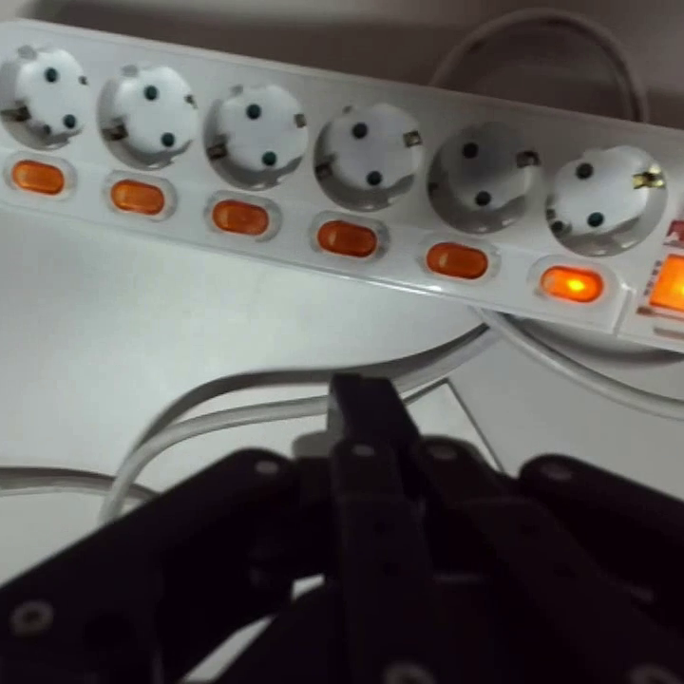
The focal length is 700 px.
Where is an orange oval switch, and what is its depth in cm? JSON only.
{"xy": [347, 238], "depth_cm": 26.6}
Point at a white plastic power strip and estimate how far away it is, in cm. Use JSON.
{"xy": [638, 231], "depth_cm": 25.4}
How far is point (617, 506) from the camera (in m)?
0.111
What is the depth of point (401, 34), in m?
0.282
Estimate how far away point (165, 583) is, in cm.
9.6
